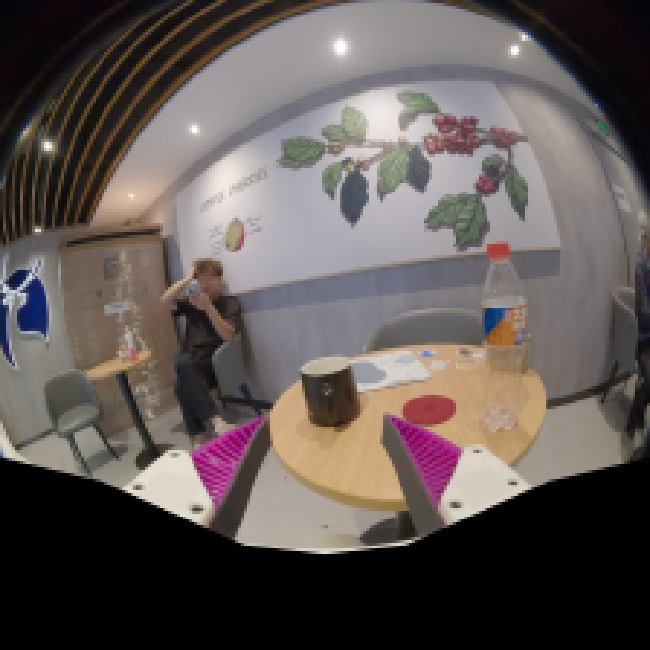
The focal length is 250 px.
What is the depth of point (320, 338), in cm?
174.7
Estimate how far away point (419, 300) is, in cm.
138.5
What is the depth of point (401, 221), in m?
1.284
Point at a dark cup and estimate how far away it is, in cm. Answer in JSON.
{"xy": [329, 390], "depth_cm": 38.0}
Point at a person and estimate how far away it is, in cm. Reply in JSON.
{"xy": [198, 326], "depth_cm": 178.5}
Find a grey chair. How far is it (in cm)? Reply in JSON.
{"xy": [433, 329], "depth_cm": 127.6}
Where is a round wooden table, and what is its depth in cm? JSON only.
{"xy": [364, 459], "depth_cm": 29.4}
